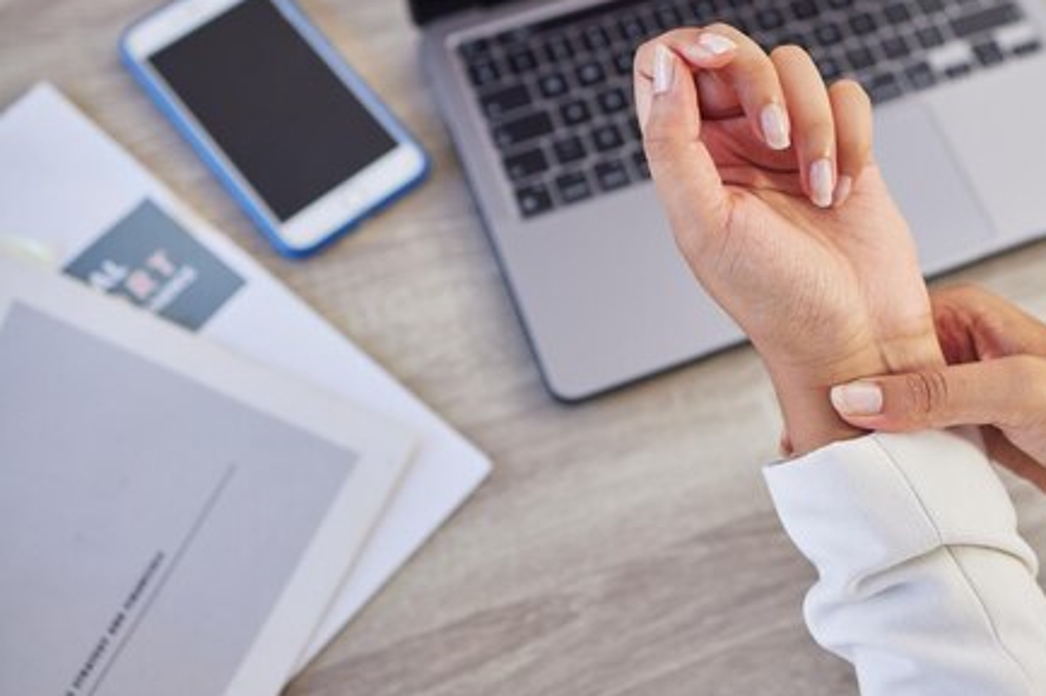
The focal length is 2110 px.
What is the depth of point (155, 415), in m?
0.897
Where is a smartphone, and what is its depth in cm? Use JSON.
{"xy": [273, 109], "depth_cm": 96.7}
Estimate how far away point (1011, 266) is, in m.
0.982
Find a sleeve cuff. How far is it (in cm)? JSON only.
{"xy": [892, 502], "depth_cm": 83.3}
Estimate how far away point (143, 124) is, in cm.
97.2
